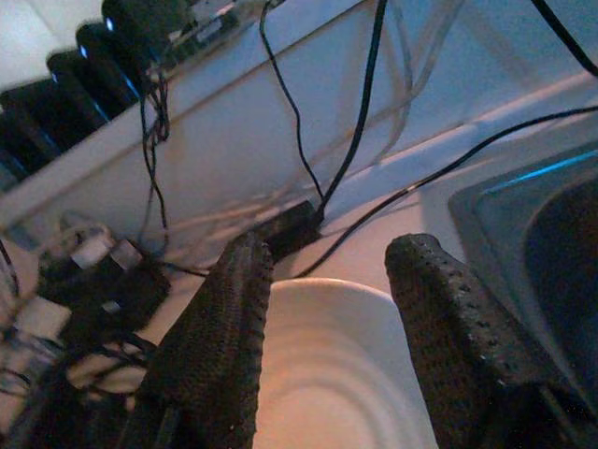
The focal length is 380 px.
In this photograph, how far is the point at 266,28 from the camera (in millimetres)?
365

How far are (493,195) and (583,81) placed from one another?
0.442ft

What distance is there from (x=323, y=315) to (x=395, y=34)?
11.17 inches

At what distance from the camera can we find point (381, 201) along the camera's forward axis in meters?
0.447

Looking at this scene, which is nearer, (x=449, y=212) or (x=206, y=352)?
(x=206, y=352)

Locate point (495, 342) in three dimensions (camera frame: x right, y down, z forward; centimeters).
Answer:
(3.1, 1.8, 6.0)

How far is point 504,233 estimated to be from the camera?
1.055 ft

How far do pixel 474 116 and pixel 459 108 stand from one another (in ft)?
0.061

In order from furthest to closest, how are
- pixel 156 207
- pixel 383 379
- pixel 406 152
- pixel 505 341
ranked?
pixel 156 207 > pixel 406 152 > pixel 383 379 > pixel 505 341

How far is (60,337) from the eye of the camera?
476mm

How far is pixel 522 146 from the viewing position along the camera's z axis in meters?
0.391

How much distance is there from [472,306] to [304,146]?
0.381 metres

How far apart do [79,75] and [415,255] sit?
551mm

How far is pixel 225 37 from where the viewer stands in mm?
373

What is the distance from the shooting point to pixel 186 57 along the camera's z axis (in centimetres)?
38.3

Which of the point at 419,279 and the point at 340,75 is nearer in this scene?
the point at 419,279

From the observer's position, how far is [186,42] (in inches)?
14.55

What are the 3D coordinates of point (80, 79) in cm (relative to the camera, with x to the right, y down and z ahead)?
(-28.7, -19.3, 49.4)

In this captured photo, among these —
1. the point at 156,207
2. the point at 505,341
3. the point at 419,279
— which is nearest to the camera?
the point at 505,341

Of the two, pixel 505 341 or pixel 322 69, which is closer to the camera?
pixel 505 341

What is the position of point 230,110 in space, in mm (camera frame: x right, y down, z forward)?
(-78, -129, 424)

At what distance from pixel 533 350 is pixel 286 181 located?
1.367 feet

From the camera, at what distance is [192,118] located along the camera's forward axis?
0.439 m
